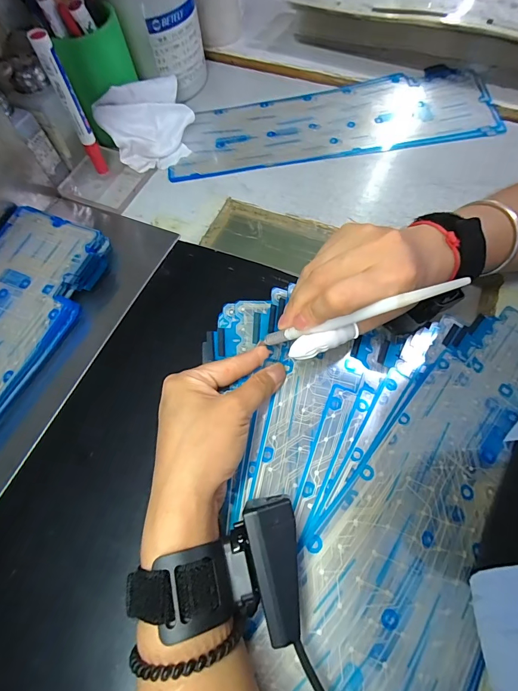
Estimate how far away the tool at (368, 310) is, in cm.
21.5
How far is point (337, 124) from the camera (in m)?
0.449
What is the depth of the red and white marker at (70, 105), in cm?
36.4
